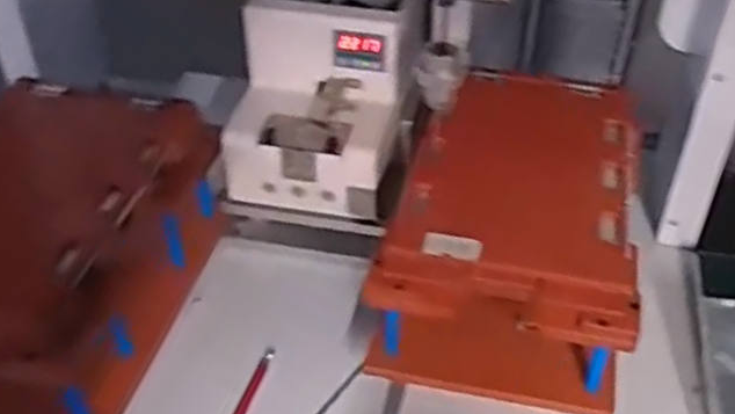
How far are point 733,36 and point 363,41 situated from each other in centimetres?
29.8

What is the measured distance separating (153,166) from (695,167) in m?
0.467

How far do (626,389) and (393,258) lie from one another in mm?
243

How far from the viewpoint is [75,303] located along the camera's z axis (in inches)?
21.69

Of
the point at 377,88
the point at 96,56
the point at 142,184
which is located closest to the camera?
the point at 142,184

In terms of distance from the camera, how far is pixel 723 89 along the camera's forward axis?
67.8 cm

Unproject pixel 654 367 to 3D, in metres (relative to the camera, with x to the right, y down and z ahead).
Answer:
(0.242, 0.135, 0.687)

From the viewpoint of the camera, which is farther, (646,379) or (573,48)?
(573,48)

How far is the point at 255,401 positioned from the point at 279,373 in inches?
1.25

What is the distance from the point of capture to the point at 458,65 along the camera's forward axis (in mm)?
590

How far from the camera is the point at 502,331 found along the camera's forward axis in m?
0.637

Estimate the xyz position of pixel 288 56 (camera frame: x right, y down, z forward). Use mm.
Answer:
(-65, -124, 683)

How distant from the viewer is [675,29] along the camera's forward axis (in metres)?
0.711

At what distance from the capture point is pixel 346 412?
0.669 metres

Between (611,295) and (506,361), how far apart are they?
0.122 metres

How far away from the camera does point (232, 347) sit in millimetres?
701

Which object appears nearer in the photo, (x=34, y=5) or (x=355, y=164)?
(x=355, y=164)

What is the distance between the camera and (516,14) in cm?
145.1

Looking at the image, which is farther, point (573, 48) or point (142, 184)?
point (573, 48)

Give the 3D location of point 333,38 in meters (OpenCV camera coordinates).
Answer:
(-0.027, -0.135, 0.666)

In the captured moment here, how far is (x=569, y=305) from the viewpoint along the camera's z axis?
1.816 ft

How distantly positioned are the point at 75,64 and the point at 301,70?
416 mm

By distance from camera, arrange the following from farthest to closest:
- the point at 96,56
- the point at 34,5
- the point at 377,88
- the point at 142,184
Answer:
the point at 96,56, the point at 34,5, the point at 377,88, the point at 142,184
